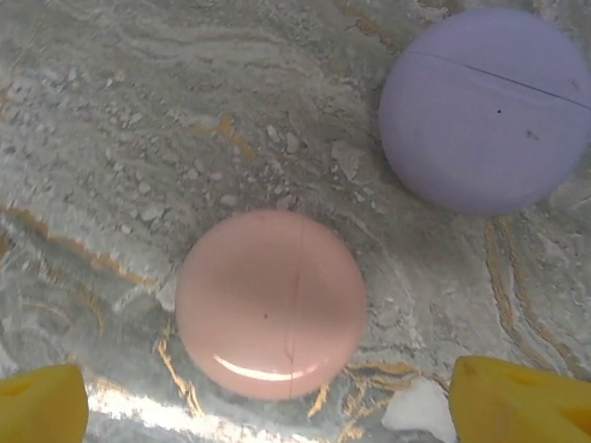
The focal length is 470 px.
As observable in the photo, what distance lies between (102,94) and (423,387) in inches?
4.90

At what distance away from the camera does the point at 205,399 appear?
0.14 m

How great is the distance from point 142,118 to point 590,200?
0.411 ft

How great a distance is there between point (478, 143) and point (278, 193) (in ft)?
0.17

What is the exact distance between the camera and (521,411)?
0.07 m

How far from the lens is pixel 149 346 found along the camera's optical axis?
13.8 cm

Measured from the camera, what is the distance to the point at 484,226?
0.13m

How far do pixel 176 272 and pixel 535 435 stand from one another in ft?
0.32

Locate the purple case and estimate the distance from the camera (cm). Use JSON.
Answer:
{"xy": [488, 112], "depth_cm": 11.0}

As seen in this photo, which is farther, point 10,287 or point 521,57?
point 10,287

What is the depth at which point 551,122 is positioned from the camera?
0.11 metres

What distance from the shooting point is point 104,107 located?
0.13 metres

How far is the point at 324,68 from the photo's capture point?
12.8 cm

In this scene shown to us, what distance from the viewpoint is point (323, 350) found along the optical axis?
118 millimetres

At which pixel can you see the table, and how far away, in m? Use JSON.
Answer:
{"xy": [57, 96], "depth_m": 0.129}

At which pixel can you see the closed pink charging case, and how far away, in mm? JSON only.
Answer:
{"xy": [271, 303], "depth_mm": 116}

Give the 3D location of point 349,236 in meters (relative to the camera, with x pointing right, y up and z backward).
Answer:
(0.015, -0.004, -0.134)

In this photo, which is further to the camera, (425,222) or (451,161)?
(425,222)

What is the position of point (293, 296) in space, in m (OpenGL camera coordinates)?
(-0.001, -0.018, -0.116)
